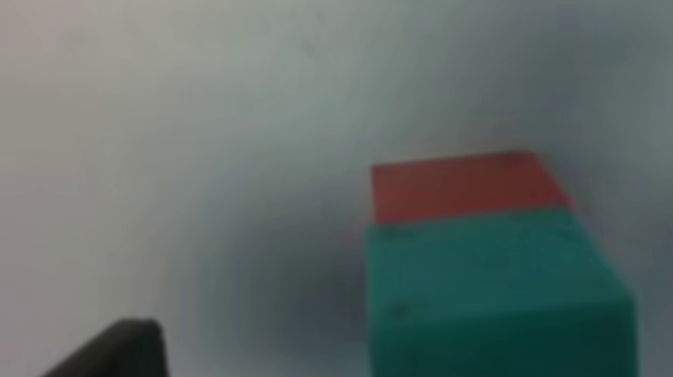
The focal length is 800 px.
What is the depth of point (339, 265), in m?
0.198
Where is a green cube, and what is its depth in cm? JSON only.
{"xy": [496, 344], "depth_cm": 11.8}
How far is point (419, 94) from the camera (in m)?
0.191
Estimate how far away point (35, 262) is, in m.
0.188
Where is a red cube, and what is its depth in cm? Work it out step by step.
Location: (463, 185)
Edges: (373, 195), (554, 178)
Span in pixels = √((554 − 373)² + (195 − 178)²) = 182 px
True span ≈ 4.0 cm
Depth = focal length × true span / span in pixels = 800 × 4.0 / 182 = 17.6 cm
